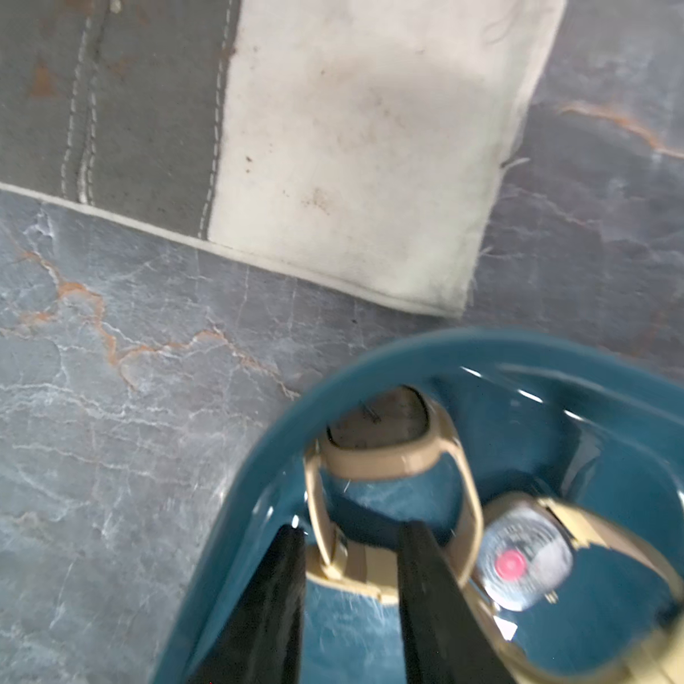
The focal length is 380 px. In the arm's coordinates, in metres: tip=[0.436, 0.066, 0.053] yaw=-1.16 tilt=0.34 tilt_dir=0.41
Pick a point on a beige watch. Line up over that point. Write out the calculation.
Beige watch: pixel (349, 566)
Going straight down, the gripper lands at: (345, 474)
Error right in the picture ~ 0.000 m
Error up in the picture ~ -0.024 m
Picture right, in the arm's axes = (cos(yaw), sin(yaw)) = (cos(-1.16), sin(-1.16)) = (0.399, -0.917)
Picture up, in the arm's axes = (-sin(yaw), cos(yaw)) = (0.917, 0.399)
Move = error right * picture right + error up * picture up = 0.000 * (0.399, -0.917) + (-0.024) * (0.917, 0.399) = (-0.022, -0.010) m
Target = tip + move = (0.436, 0.066) + (-0.022, -0.010) = (0.414, 0.056) m
Distance to move = sqrt((-0.022)**2 + (-0.010)**2) = 0.024 m
Lined up before moving (within 0.02 m)? 0.024 >= 0.02, so no
